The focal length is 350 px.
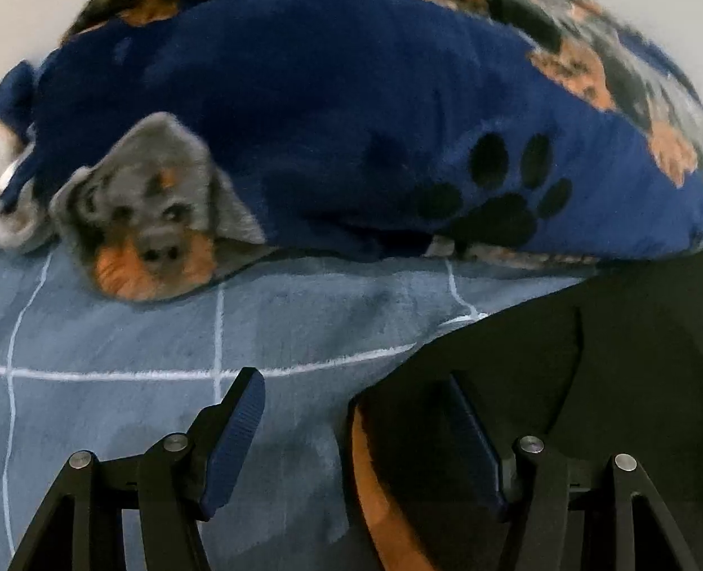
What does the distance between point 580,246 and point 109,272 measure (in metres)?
0.25

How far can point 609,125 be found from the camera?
0.13 meters

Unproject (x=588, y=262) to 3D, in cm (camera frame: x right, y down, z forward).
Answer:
(15.4, -1.5, 18.7)

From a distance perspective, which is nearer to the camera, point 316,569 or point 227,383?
point 316,569

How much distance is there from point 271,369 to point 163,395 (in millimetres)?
50

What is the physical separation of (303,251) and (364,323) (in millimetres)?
50

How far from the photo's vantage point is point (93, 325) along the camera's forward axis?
0.13 m

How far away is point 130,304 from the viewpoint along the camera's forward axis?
0.14 metres

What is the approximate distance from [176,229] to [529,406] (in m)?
0.17

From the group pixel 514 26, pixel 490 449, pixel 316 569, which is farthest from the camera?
pixel 514 26

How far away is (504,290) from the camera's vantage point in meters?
0.17

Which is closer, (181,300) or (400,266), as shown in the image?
(181,300)

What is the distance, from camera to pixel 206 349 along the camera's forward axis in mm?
142

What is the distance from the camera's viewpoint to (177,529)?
4.6 centimetres

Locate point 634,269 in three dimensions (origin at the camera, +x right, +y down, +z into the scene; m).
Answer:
(0.211, -0.012, 0.194)

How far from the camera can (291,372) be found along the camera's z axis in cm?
13.9

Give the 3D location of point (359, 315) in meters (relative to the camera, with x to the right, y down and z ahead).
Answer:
(0.003, 0.014, 0.156)

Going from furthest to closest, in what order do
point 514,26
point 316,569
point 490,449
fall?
point 514,26 > point 316,569 > point 490,449

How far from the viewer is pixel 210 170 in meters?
0.11

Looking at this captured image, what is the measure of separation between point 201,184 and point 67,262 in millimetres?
119

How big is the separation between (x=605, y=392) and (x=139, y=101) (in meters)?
0.27

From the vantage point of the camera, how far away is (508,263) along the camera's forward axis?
0.18m

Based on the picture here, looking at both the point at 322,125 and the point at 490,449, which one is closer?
the point at 490,449
